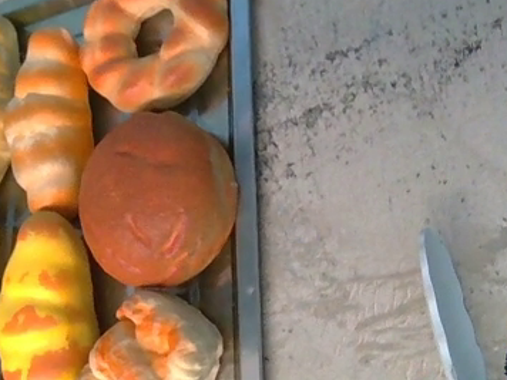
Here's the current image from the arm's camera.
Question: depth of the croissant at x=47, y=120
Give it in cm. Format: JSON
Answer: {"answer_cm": 34.5}

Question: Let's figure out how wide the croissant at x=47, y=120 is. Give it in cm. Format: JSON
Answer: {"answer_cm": 5.5}

